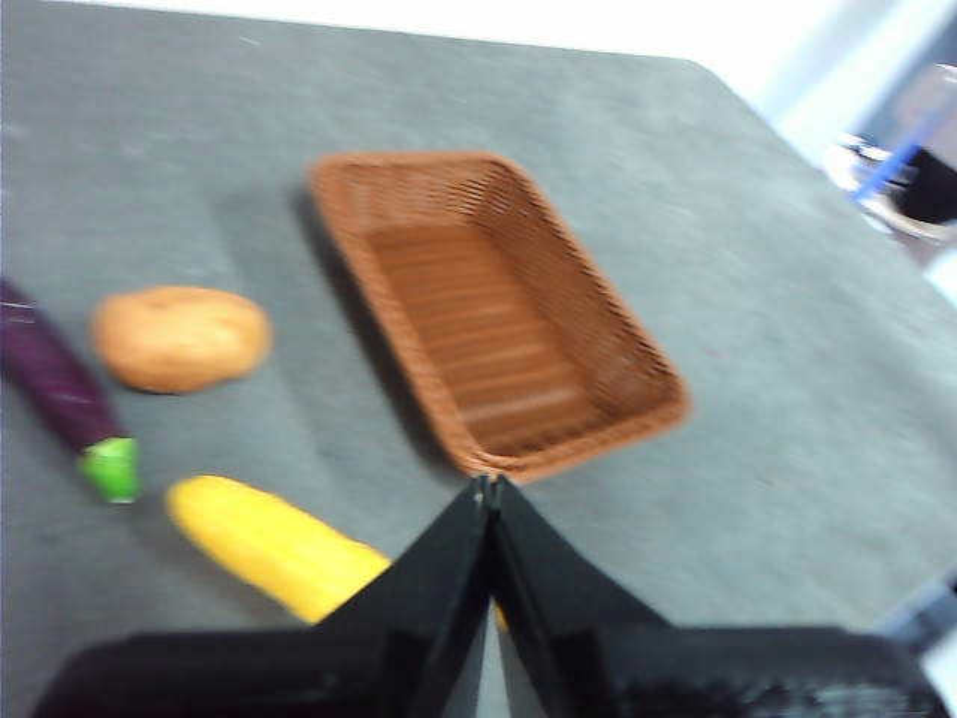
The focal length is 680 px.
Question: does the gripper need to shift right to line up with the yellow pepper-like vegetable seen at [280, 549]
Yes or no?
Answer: No.

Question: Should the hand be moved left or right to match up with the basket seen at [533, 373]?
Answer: Should be right.

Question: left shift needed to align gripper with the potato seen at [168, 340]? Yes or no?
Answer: Yes.

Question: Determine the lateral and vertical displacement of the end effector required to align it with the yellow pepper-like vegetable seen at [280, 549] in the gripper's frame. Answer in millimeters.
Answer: It's 103 millimeters to the left and 132 millimeters down in the gripper's frame.

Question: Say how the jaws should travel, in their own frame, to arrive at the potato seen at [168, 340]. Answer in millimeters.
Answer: In gripper coordinates, the offset from the fingertips to the potato seen at [168, 340] is 178 millimeters to the left, 50 millimeters down and 242 millimeters forward.

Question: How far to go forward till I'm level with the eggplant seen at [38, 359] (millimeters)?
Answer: 219 millimeters.

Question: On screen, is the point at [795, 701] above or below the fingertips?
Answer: The point at [795, 701] appears below the fingertips in the picture.

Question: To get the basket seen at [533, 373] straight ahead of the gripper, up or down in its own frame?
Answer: For pointing at the basket seen at [533, 373], the required vertical shift in the gripper frame is down.

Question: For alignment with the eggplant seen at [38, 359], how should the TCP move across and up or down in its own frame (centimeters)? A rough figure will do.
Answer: To line the gripper up with the eggplant seen at [38, 359] in its own frame, it should move 24 centimeters to the left and 5 centimeters down.

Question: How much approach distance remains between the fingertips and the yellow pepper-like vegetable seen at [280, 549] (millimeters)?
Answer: Approximately 166 millimeters.

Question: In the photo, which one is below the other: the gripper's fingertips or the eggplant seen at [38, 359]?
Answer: In the photo, the gripper's fingertips are below the eggplant seen at [38, 359].

